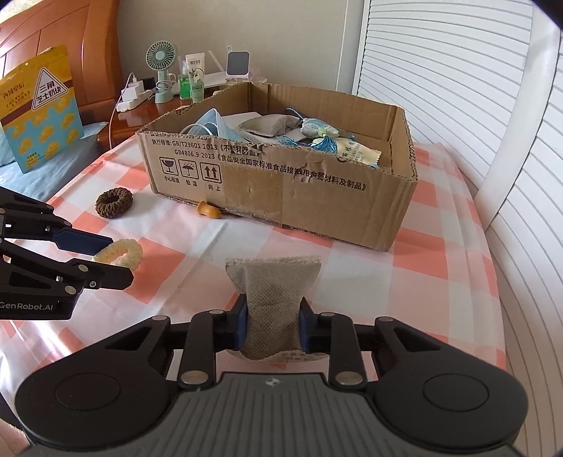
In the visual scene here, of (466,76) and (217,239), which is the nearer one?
(217,239)

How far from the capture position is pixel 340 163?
0.563 feet

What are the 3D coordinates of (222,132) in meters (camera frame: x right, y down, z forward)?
(-0.053, -0.115, 0.257)

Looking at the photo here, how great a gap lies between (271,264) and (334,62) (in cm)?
98.9

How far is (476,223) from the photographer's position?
252 millimetres

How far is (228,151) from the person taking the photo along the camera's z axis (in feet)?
0.65

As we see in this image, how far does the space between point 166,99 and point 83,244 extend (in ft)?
2.37

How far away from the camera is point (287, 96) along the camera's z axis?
14.82 inches

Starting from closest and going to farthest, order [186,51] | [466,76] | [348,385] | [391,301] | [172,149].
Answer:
[348,385]
[391,301]
[172,149]
[466,76]
[186,51]

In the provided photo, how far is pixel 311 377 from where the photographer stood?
0.190 ft

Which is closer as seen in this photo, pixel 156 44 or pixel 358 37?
pixel 156 44

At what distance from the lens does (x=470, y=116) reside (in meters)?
0.32

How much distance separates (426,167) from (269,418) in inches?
15.62

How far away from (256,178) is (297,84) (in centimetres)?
88.0

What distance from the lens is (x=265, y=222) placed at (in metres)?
0.24

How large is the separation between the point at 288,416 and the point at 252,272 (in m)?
0.10

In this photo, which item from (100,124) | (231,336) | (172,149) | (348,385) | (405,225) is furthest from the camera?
(100,124)

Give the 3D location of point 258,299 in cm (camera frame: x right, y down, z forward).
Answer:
(-0.7, 3.0, 13.2)

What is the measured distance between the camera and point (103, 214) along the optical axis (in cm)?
24.0

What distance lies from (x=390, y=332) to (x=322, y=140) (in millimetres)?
247

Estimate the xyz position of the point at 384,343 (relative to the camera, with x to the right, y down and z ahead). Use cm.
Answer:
(3.6, 3.3, 7.5)

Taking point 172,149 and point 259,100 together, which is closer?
point 172,149

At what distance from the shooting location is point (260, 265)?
0.14 m
